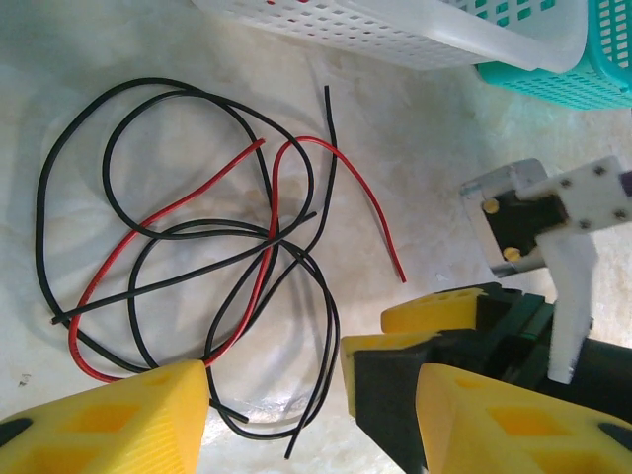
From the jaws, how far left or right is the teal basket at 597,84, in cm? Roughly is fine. Close to 22 cm right.
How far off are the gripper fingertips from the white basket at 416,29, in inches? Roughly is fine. Looks like 6 in.
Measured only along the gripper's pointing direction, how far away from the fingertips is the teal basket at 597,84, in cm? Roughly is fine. Close to 25 cm.
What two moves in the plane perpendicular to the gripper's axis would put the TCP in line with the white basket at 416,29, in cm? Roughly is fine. Go 4 cm right and 8 cm up.
